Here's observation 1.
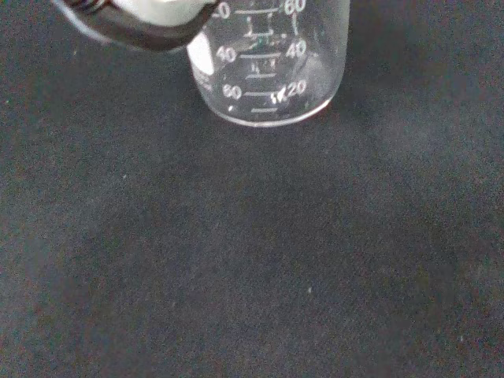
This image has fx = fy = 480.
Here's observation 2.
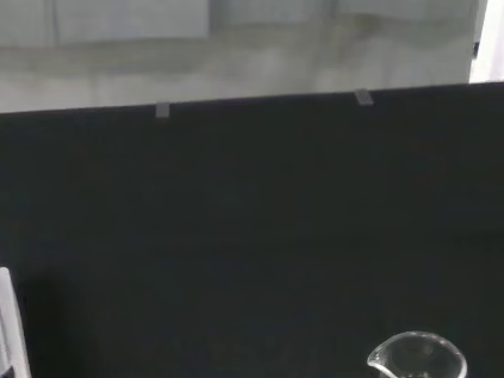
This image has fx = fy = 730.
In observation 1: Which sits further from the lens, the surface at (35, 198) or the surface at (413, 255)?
The surface at (35, 198).
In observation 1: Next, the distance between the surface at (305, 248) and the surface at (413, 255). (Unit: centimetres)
2.6 cm.
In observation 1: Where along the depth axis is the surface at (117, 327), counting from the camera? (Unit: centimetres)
11.0 cm.
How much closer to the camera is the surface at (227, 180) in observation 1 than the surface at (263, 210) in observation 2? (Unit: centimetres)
60.2 cm.
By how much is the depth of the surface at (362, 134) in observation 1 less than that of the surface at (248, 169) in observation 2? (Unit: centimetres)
65.9 cm.
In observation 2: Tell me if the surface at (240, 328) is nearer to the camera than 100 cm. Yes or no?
Yes.
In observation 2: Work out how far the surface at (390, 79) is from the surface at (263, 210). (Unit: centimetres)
65.1 cm.
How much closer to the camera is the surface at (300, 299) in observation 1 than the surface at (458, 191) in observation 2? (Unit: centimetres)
65.2 cm.
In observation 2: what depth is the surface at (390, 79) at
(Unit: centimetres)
130.6 cm.
